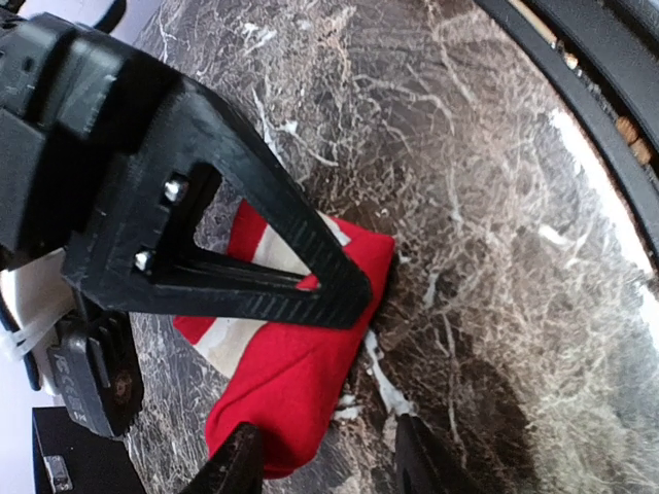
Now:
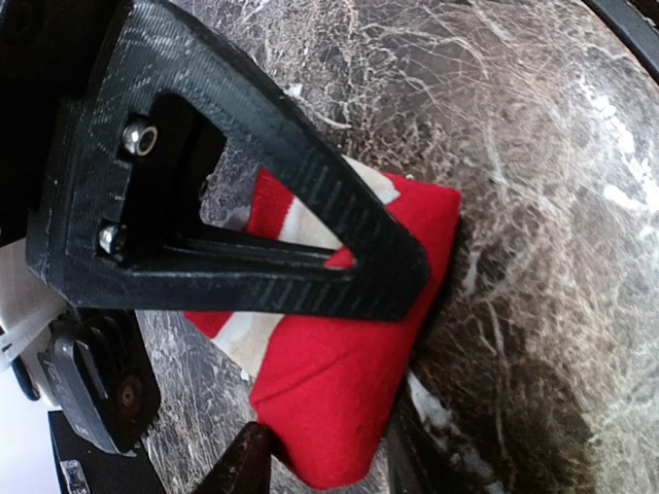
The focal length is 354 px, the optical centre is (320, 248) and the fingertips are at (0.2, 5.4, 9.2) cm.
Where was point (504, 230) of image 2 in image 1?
[457, 257]
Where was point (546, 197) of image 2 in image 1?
[492, 232]
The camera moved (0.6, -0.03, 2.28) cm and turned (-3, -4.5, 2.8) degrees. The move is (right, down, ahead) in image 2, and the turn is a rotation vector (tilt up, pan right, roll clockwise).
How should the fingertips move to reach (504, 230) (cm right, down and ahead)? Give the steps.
Match in image 1: (457, 257)
Lens distortion: too large to triangulate
Depth ~ 8.1 cm
Right of the camera ~ 4.6 cm
Down from the camera ~ -0.5 cm
Offset = (right, down, depth) - fingertips = (4.6, -0.5, 8.1) - (0.2, 5.4, 9.2) = (4.4, -5.9, -1.1) cm
If I closed now, would that point be between the fingertips? no
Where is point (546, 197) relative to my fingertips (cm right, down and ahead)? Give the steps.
Match in image 1: (492, 232)
Lens distortion: too large to triangulate
Depth ~ 7.4 cm
Right of the camera ~ 5.5 cm
Down from the camera ~ -1.3 cm
Offset = (right, down, depth) - fingertips = (5.5, -1.3, 7.4) - (0.2, 5.4, 9.2) = (5.3, -6.7, -1.8) cm
If I closed now, would that point be between the fingertips? no
